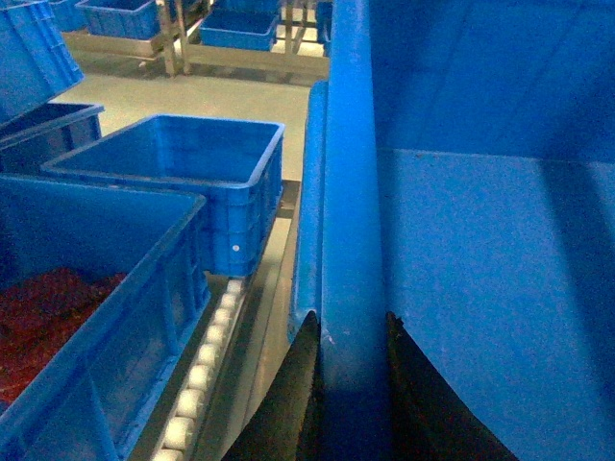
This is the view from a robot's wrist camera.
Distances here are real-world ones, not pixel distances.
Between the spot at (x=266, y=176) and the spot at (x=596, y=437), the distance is 579 mm.
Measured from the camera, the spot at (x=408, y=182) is 304 mm away.
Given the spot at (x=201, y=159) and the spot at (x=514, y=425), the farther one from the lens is the spot at (x=201, y=159).
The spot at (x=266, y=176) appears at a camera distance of 693 mm.
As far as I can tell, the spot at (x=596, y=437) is 220 mm from the camera.
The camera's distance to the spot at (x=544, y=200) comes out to 294 mm.
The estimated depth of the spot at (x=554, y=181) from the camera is 302 mm.
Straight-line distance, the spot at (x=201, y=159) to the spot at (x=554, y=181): 805 mm.
